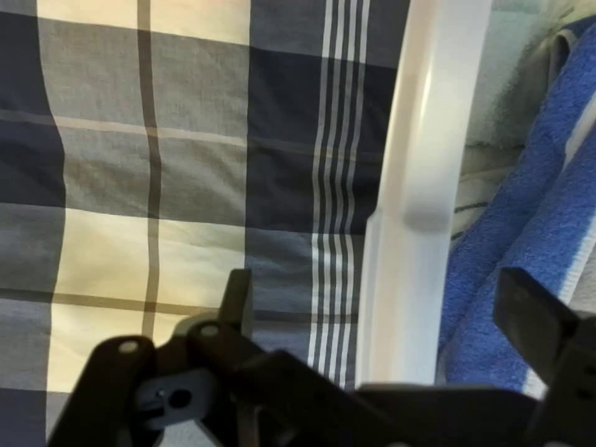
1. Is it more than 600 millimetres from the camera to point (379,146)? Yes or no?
No.
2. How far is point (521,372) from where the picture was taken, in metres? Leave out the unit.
0.279
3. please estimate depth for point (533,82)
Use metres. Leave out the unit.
0.379
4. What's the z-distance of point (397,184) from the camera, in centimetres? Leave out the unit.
17.0
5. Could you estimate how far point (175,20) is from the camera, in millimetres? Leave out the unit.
351
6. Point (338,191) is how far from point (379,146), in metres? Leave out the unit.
0.052
